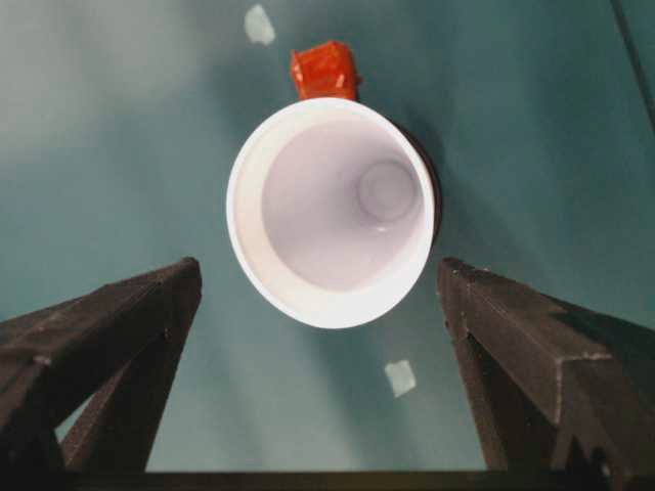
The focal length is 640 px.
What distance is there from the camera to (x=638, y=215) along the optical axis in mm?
305

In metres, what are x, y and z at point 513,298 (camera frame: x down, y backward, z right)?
(0.003, -0.093, 0.025)

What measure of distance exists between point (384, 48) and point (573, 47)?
0.288 ft

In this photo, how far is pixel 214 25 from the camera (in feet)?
1.013

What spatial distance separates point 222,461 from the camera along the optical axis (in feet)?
1.150

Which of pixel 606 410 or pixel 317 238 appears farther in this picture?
pixel 317 238

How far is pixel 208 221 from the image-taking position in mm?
326

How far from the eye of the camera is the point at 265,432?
34.4 cm

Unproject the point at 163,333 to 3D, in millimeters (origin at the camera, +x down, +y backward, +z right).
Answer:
(10, -109, -30)

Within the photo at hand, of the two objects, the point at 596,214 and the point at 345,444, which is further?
the point at 345,444

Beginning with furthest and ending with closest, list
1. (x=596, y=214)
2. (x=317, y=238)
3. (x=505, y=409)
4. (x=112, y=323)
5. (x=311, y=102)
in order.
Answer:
(x=596, y=214) → (x=317, y=238) → (x=311, y=102) → (x=505, y=409) → (x=112, y=323)

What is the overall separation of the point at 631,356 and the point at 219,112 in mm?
277

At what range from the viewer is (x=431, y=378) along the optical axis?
1.081 feet

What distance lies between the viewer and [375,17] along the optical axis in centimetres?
30.0

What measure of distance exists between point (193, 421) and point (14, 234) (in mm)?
139

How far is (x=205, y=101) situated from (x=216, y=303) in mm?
102

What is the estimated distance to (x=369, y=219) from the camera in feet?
1.015

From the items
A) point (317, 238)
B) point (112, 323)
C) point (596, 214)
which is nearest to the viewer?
point (112, 323)

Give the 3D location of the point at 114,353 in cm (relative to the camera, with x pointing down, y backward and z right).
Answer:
(1.0, -8.3, -2.9)

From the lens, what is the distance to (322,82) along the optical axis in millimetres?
241

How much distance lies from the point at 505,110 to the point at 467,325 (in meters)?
0.219

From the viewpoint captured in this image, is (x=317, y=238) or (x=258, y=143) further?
(x=317, y=238)

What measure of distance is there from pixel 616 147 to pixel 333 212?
13.8cm
